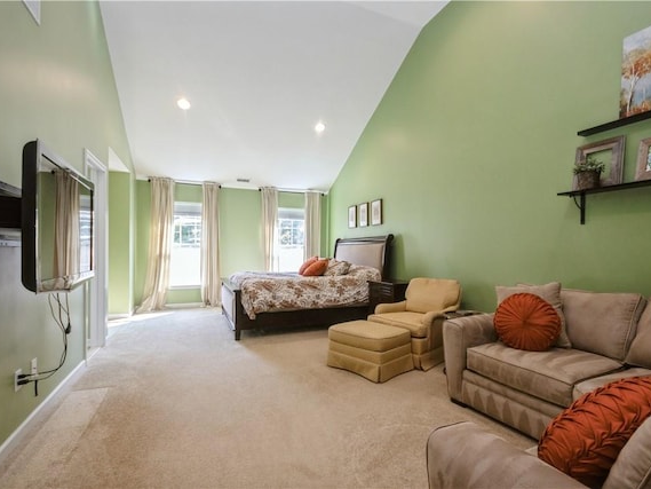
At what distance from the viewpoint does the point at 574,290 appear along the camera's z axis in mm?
2253

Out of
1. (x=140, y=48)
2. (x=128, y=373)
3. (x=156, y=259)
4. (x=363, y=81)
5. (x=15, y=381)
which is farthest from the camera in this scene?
(x=156, y=259)

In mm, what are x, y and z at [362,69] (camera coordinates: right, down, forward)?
(520, -2444, 4416)

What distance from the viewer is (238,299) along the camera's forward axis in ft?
13.1

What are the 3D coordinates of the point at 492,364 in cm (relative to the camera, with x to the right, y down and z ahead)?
(109, 78, 202)

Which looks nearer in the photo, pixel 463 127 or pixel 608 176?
pixel 608 176

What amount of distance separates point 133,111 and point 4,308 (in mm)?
3696

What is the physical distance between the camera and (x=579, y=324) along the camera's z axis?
2076mm

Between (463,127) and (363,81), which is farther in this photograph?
(363,81)

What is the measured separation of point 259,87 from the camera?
444 cm

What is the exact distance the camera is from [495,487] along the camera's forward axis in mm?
764

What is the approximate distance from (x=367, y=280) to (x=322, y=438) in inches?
107

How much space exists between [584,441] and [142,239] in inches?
263

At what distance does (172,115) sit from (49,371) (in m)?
3.66

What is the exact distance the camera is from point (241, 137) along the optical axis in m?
5.29

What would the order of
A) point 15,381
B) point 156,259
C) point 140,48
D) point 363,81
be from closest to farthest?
1. point 15,381
2. point 140,48
3. point 363,81
4. point 156,259

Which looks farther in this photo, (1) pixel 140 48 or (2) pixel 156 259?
(2) pixel 156 259

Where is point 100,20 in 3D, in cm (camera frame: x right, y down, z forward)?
(-243, -242, 353)

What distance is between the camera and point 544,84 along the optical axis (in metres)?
2.64

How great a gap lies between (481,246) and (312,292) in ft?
7.03

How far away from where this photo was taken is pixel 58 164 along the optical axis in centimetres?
194

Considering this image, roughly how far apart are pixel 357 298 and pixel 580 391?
3000 millimetres

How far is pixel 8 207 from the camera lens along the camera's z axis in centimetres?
179
